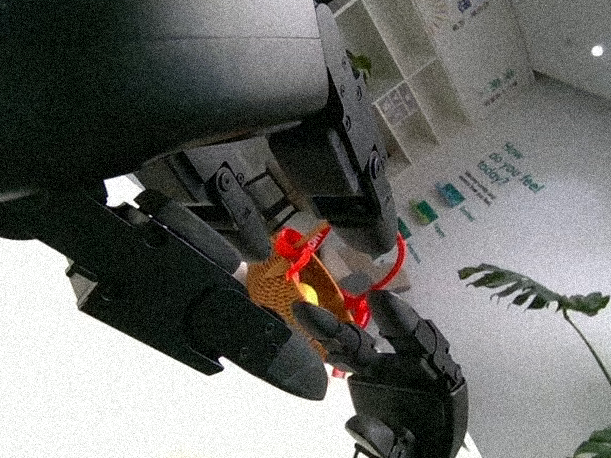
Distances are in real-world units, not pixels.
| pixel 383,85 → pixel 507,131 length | 1.2 metres. |
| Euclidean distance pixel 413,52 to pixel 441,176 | 1.1 metres. |
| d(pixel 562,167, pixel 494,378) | 1.7 metres. |
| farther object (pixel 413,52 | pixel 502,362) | Pixel 413,52. |
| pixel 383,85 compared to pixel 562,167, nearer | Pixel 562,167. |
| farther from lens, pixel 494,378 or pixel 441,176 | Pixel 441,176. |
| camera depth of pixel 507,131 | 3.6 metres. |
